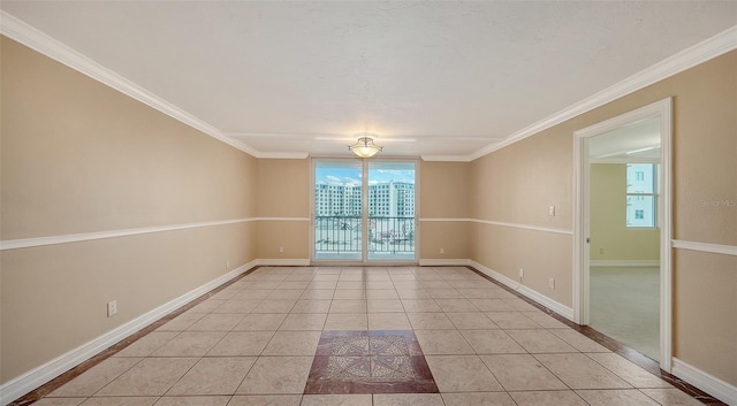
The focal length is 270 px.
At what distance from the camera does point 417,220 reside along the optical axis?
5.99 m

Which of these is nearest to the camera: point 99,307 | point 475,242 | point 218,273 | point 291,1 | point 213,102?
point 291,1

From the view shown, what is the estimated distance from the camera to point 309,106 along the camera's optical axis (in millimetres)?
3062

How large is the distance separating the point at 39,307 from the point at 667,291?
4621 millimetres

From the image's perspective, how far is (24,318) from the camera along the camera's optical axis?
182 centimetres

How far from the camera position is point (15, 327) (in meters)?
1.77

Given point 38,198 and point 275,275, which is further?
point 275,275

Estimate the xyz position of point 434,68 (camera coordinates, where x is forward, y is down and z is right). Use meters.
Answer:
(2.22, -1.09, 0.53)

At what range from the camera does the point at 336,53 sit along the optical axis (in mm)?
2014

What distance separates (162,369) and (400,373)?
1855mm

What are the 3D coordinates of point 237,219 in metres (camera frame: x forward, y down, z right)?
(4.92, 0.29, -2.34)

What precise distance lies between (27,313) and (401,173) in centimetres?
552

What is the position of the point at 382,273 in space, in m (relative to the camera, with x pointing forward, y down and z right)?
(5.29, 1.35, 0.28)

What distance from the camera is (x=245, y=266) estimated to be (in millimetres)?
5246

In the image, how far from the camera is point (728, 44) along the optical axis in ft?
5.83

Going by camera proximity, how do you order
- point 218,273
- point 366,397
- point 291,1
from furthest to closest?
point 218,273
point 366,397
point 291,1

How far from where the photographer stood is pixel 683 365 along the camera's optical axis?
2.05 m

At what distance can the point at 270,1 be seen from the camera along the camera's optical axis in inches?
60.1

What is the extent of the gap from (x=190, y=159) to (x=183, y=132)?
34 cm

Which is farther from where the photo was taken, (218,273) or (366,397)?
(218,273)

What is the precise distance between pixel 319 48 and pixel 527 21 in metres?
1.35

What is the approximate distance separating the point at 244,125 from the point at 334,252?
374 cm

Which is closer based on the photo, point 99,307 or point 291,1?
point 291,1
